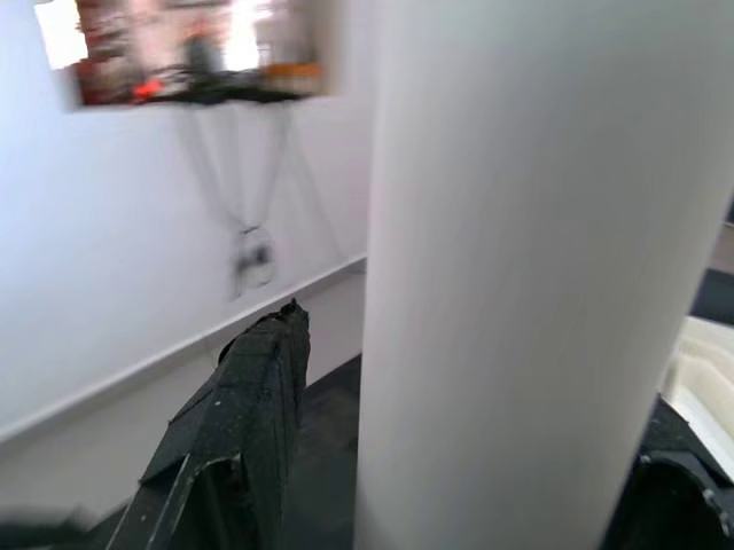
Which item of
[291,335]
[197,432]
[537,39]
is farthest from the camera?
[291,335]

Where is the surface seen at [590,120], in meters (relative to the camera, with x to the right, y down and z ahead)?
(0.022, -0.015, 0.046)

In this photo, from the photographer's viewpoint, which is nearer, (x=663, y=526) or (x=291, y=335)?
(x=663, y=526)

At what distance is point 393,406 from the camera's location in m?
0.063

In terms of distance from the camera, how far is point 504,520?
61 mm

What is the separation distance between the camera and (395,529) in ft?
0.220

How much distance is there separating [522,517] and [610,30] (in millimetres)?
58

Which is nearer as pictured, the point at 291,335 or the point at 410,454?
the point at 410,454

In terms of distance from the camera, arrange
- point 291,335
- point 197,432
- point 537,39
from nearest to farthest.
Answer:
point 537,39, point 197,432, point 291,335

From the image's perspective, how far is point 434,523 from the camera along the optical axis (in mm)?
64

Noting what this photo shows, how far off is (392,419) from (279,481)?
0.026 meters

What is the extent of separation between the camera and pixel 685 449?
61 millimetres

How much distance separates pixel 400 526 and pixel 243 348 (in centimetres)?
3.7

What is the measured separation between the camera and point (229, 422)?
6.6cm

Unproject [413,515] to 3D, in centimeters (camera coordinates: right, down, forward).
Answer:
(0.6, 3.5, 6.5)

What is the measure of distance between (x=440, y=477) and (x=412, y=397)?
0.038 ft

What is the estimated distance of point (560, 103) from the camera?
46 mm

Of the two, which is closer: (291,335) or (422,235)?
(422,235)

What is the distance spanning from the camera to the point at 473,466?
0.198ft

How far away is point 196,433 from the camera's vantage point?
0.210ft

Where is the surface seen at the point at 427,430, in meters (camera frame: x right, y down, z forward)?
(0.008, 0.022, 0.062)

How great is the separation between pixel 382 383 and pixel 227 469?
0.023 meters
